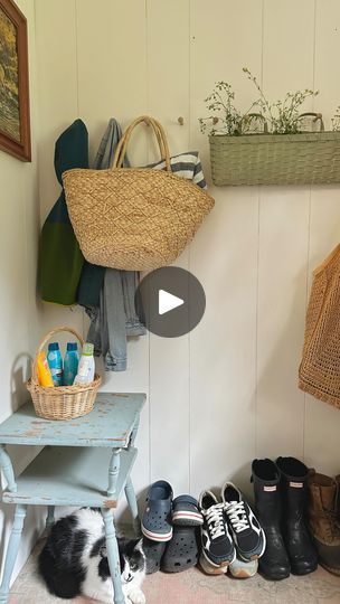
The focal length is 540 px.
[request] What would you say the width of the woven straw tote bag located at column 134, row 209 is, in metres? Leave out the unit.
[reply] 0.45
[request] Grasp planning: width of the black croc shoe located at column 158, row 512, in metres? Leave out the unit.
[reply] 0.09
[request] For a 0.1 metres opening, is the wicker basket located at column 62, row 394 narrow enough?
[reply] no
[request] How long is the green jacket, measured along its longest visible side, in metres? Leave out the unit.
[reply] 0.62
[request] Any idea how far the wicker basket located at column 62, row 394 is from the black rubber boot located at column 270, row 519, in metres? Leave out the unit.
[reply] 0.83
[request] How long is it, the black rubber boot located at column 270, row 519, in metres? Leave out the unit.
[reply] 0.40
